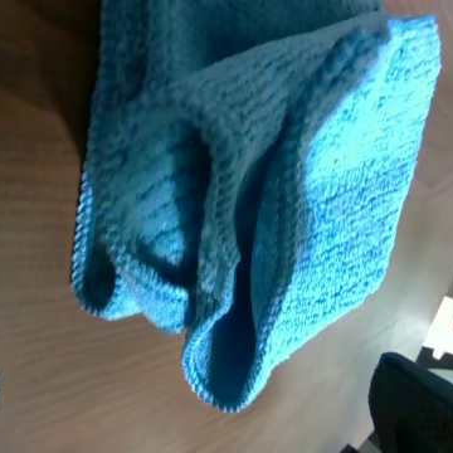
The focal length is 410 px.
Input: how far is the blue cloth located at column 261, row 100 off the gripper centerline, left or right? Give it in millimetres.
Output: For the blue cloth located at column 261, row 100: 15 millimetres to the right.
